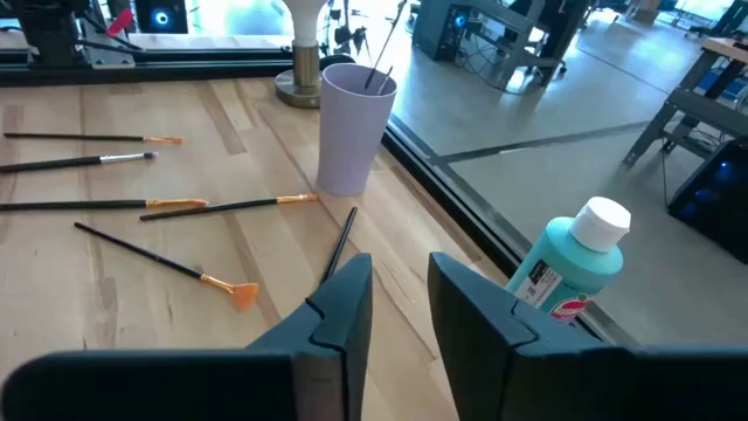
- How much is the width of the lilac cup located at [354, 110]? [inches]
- Approximately 2.5 inches.
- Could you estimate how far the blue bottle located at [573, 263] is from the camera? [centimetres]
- The depth is 23.0 centimetres.
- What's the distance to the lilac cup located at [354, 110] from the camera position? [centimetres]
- Close to 36.5 centimetres.
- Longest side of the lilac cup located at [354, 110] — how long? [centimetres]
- It comes to about 14.2 centimetres.
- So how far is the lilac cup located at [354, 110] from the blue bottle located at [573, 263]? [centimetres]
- ~23.2 centimetres
